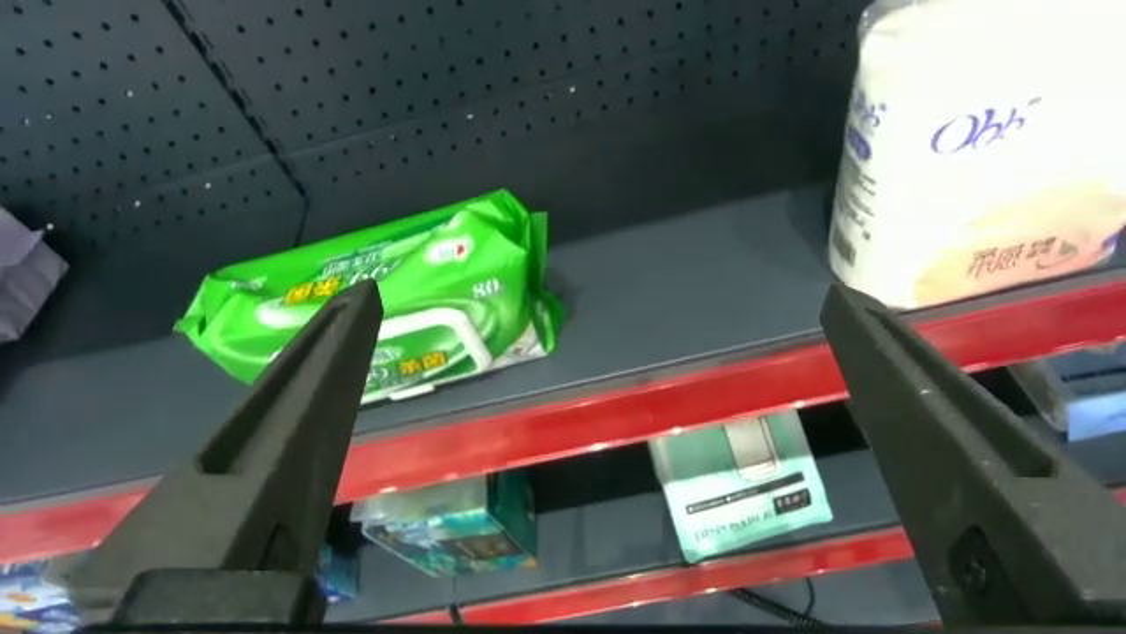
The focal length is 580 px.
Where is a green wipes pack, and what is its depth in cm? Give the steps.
Location: (736, 469)
Endpoints: (667, 503), (812, 458)
Apparent size = √((812 - 667)² + (503 - 458)²) = 152 px
Physical size ≈ 16.9 cm
Depth = focal length · physical size / apparent size = 580 · 16.9 / 152 = 64.5 cm
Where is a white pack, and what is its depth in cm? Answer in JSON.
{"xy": [979, 205], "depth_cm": 28.9}
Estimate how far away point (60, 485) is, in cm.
38.9
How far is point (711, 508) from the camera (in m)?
0.648
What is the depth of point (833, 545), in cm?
64.6
